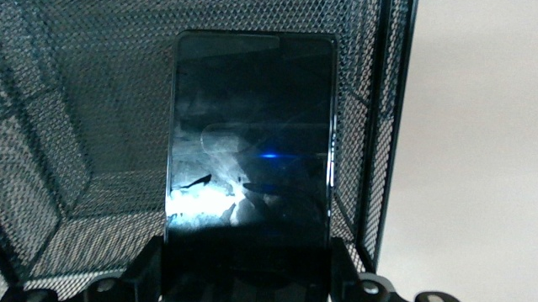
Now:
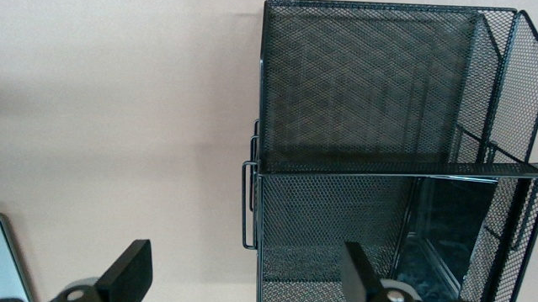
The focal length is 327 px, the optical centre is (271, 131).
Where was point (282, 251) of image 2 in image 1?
[117, 179]
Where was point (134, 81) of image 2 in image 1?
out of view
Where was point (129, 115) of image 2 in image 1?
out of view
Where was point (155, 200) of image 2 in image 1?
out of view
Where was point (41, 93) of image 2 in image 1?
out of view
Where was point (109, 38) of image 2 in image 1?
out of view
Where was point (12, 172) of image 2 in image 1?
out of view
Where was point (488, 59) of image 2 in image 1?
out of view
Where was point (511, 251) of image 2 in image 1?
[381, 120]
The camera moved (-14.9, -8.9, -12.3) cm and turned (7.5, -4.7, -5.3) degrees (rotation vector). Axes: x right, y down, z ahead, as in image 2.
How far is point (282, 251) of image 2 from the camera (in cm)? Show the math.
Match in image 1: (117, 179)
Lens distortion: small
With the camera's turn undone = (117, 179) rotated by (-7.5, 4.7, 5.3) degrees = (140, 208)
Disparity in x = 140 - 282 = -142 px
Pixels from centre = 140 - 271 = -131 px
Depth = (focal length * move right - pixels from centre * move ahead) / disparity = (327 * (-14.9) - (-131) * (-12.3)) / (-142) = (-4872.3 - 1611.3) / (-142) = -6483.6 / (-142) = 45.7 cm
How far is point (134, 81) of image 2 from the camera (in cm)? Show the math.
Match in image 1: out of view, so can't triangulate
Depth by eye ≈ 38.5 cm
